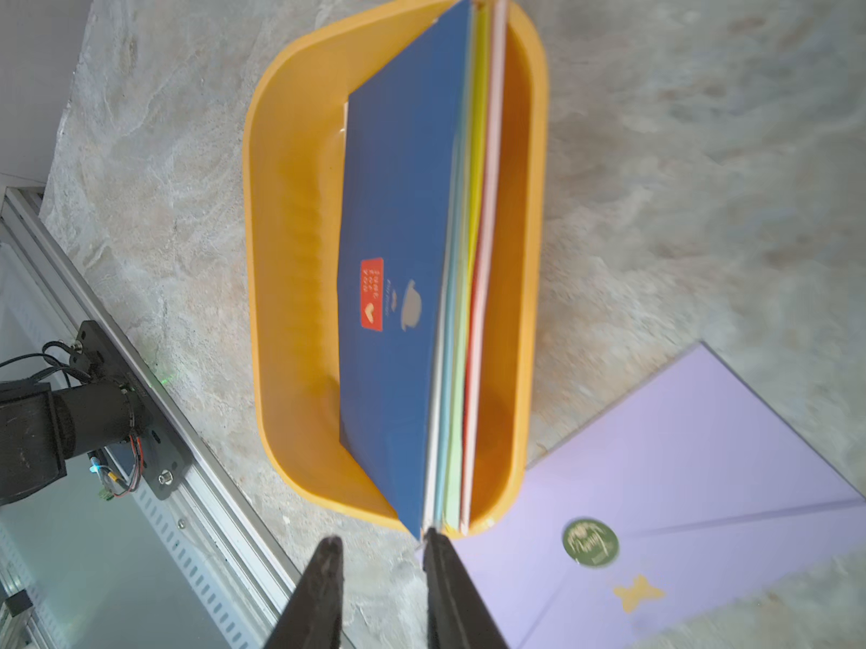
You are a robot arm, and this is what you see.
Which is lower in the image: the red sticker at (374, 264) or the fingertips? In the image, the fingertips appear lower than the red sticker at (374, 264).
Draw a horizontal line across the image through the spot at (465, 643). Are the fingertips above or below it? The fingertips appear above the spot at (465, 643) in the image.
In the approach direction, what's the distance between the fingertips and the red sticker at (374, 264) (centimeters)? The forward offset of the red sticker at (374, 264) from the gripper's fingertips along the gripper's pointing direction is 14.9 centimeters.
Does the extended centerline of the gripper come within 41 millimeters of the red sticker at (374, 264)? yes
